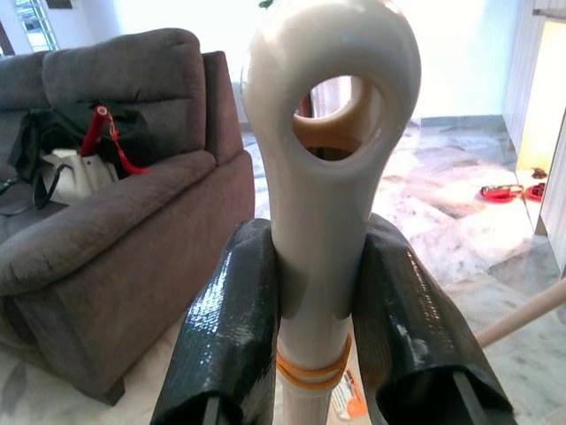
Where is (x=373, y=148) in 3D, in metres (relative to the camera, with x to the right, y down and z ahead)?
(0.016, -0.012, 0.067)

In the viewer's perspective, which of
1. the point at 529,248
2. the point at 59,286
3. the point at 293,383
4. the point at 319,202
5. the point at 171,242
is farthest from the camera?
the point at 529,248

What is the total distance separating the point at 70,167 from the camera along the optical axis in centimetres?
107.6

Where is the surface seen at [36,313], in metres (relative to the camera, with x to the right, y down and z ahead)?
(-0.590, 0.244, 0.850)

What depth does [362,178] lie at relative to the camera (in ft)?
0.222

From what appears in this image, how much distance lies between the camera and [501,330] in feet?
1.283

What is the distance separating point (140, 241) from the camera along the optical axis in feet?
3.038

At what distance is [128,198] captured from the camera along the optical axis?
919mm

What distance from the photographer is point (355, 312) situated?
9.1cm

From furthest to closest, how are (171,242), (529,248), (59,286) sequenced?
(529,248) → (171,242) → (59,286)

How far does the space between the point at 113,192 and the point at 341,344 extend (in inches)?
37.67

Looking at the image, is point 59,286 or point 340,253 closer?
point 340,253

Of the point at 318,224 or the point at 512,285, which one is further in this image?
the point at 512,285

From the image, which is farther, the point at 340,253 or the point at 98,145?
the point at 98,145

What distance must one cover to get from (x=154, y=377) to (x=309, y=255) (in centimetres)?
116.4

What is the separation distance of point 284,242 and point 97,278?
90.1 centimetres

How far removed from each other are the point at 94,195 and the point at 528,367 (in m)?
1.216

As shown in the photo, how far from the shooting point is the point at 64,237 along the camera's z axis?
813 millimetres

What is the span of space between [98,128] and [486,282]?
129.7 cm

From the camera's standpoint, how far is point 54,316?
83.1 centimetres

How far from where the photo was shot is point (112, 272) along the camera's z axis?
87.0 cm

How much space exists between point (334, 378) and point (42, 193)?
133.7 cm

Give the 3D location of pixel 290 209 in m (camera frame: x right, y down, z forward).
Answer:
(0.001, 0.000, 0.072)
